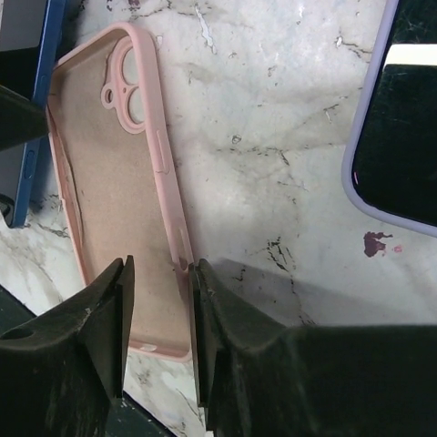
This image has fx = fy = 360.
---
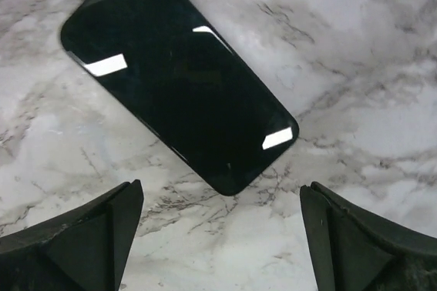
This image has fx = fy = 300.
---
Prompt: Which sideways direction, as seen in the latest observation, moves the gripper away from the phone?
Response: right

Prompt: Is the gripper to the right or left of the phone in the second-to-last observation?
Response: left

